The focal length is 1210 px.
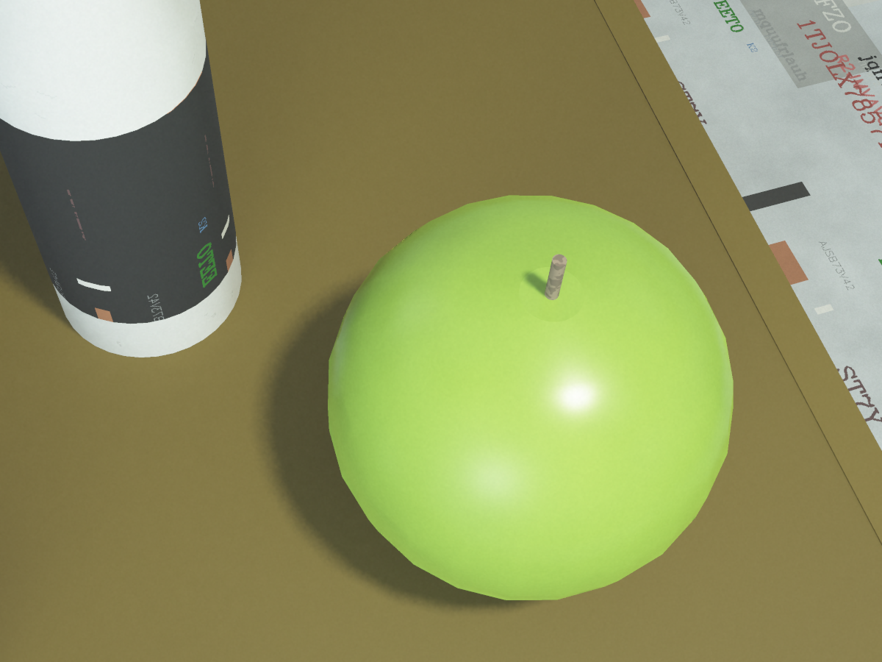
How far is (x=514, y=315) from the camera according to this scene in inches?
8.21

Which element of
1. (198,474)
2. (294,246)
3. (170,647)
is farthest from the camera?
(294,246)

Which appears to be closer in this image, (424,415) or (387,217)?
(424,415)

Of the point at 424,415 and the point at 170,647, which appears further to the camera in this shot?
the point at 170,647

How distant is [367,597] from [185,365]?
0.071 meters

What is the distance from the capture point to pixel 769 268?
1.006 feet

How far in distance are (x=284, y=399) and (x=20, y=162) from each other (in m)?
0.082

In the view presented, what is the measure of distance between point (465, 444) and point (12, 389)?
0.125m

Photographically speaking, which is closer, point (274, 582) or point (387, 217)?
point (274, 582)

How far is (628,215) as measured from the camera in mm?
314

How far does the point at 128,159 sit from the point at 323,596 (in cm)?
9.8

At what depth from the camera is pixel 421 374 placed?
209 mm

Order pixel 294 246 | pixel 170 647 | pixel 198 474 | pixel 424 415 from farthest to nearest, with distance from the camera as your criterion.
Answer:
pixel 294 246 > pixel 198 474 > pixel 170 647 > pixel 424 415

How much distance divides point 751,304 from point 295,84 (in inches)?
5.31

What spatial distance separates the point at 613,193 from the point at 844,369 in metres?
0.272

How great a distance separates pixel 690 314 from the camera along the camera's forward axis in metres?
0.220

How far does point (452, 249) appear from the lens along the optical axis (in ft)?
0.722

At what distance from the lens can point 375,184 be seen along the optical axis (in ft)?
1.032

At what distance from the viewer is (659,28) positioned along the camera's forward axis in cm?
65.4

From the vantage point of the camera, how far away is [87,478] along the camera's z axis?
0.877 ft

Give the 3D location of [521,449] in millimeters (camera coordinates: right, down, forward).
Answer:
(14, 20, 204)

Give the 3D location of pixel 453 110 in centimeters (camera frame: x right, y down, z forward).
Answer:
(0.3, -6.0, 32.9)

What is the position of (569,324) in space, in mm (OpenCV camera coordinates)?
(22, -1, 208)
